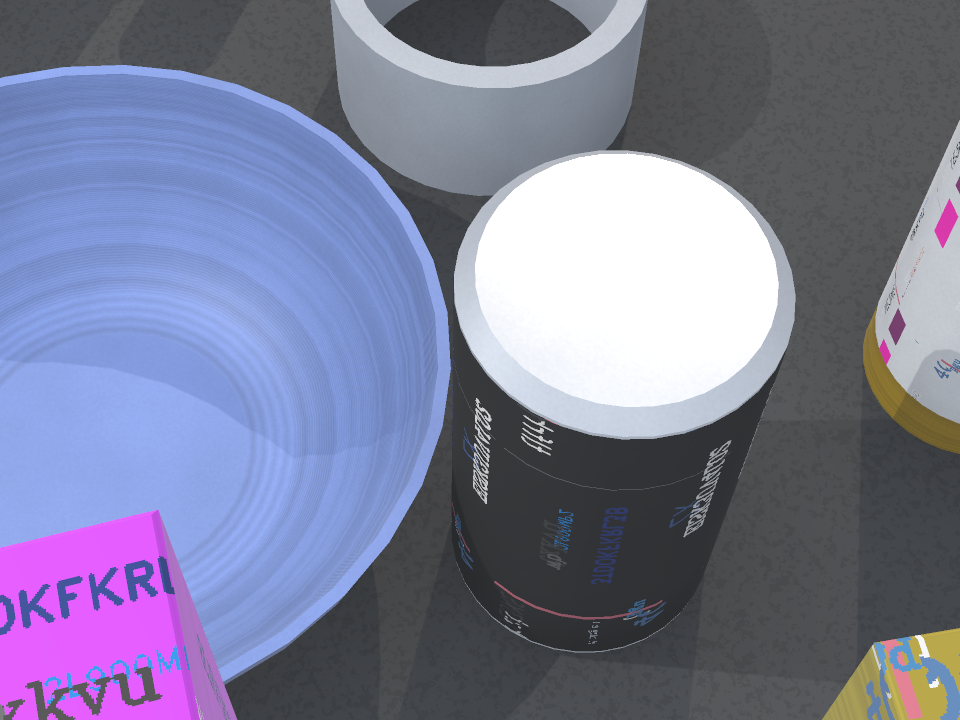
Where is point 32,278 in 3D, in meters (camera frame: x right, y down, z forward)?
(-0.123, -0.022, 0.426)

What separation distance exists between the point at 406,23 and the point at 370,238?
11.7cm

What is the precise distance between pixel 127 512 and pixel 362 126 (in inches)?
5.32

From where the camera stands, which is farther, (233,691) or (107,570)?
(233,691)

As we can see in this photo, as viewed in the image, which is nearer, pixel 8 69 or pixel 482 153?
pixel 482 153

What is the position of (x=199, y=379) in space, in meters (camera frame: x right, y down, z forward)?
(-0.076, 0.005, 0.418)

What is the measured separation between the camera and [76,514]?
0.397 meters

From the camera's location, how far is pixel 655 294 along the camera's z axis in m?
0.294

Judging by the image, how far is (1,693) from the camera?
0.160 meters

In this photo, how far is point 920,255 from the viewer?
0.378 m

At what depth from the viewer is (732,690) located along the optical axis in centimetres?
38.1

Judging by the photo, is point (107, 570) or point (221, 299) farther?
point (221, 299)

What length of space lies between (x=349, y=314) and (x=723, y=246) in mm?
136

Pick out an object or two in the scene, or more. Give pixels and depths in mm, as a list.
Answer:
- can [607,390]: 283 mm

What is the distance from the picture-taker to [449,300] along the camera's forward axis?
0.437 m

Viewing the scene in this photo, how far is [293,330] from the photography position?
41.8 cm

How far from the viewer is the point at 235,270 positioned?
0.426 meters

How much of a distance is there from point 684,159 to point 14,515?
0.711 feet
